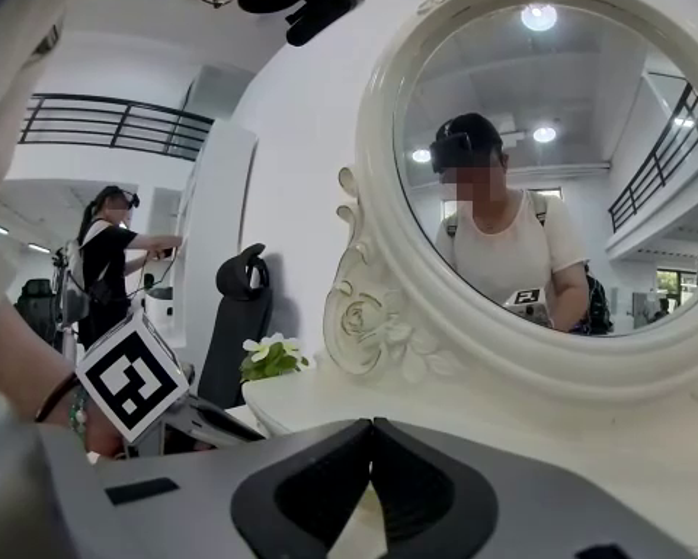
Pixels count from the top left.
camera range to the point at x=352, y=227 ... 0.32m
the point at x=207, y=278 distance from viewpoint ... 0.95m
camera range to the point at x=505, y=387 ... 0.16m
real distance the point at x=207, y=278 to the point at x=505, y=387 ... 1.14m
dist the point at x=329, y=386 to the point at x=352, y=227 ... 0.23m
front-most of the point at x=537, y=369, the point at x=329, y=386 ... the point at x=537, y=369
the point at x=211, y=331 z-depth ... 0.94m
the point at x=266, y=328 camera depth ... 0.53m
